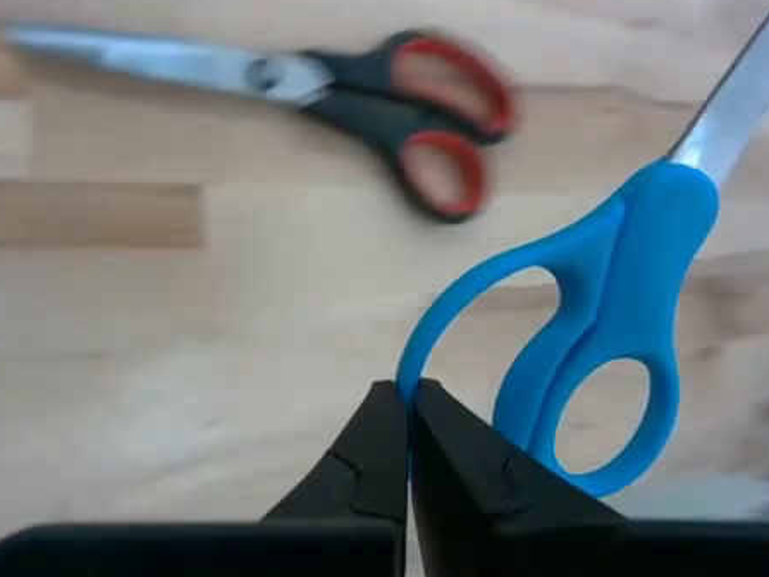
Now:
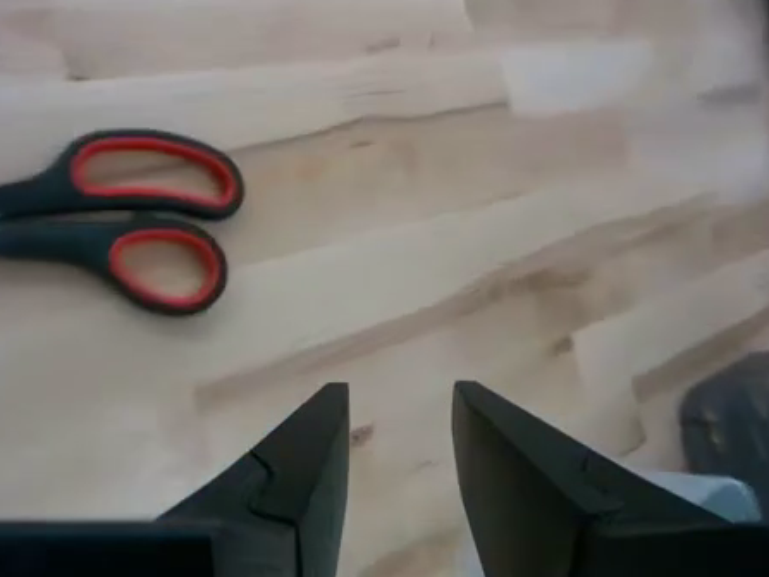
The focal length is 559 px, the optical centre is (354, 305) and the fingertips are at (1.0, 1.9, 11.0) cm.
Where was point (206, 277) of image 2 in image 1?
[467, 194]
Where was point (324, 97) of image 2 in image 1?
[593, 57]
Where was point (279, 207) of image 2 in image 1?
[535, 148]
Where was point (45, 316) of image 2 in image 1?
[334, 186]
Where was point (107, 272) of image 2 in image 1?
[395, 163]
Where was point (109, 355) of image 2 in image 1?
[375, 240]
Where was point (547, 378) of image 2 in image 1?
[692, 379]
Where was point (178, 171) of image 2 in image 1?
[468, 88]
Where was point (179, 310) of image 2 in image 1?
[442, 217]
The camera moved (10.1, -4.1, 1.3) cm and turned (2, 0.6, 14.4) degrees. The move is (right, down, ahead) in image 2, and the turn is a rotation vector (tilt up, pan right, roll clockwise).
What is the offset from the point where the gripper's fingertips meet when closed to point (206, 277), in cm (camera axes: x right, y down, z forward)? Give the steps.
Same point in image 1: (467, 194)
Lens distortion: small
Corrected for the turn = (467, 194) rotated by (-2, -0.6, -14.4) degrees = (432, 191)
Shift in x = 432 - 206 = 226 px
Pixels from centre = 432 - 354 = 78 px
Depth = (focal length * move right - pixels from centre * move ahead) / shift = (559 * 10.1 - 78 * 1.3) / 226 = (5645.9 - 101.4) / 226 = 5544.5 / 226 = 24.5 cm
Right of the camera = (x - centre x) * depth / focal length = (206 - 354) * 24.5 / 559 = -6.5 cm
Down from the camera = (y - centre y) * depth / focal length = (277 - 305) * 24.5 / 559 = -1.2 cm
From the fingertips = (right, down, depth) - fingertips = (-6.5, -1.2, 24.5) - (1.0, 1.9, 11.0) = (-7.5, -3.1, 13.5) cm
Between the fingers? no
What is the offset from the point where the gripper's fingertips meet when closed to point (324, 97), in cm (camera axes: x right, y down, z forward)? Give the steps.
Same point in image 1: (593, 57)
Lens distortion: small
Corrected for the turn = (593, 57) rotated by (-2, -0.6, -14.4) degrees = (517, 31)
Shift in x = 517 - 324 = 193 px
Pixels from centre = 517 - 354 = 163 px
Depth = (focal length * move right - pixels from centre * move ahead) / shift = (559 * 10.1 - 163 * 1.3) / 193 = (5645.9 - 211.9) / 193 = 5434 / 193 = 28.2 cm
Right of the camera = (x - centre x) * depth / focal length = (324 - 354) * 28.2 / 559 = -1.5 cm
Down from the camera = (y - centre y) * depth / focal length = (97 - 305) * 28.2 / 559 = -10.5 cm
From the fingertips = (right, down, depth) - fingertips = (-1.5, -10.5, 28.2) - (1.0, 1.9, 11.0) = (-2.5, -12.4, 17.2) cm
Between the fingers? no
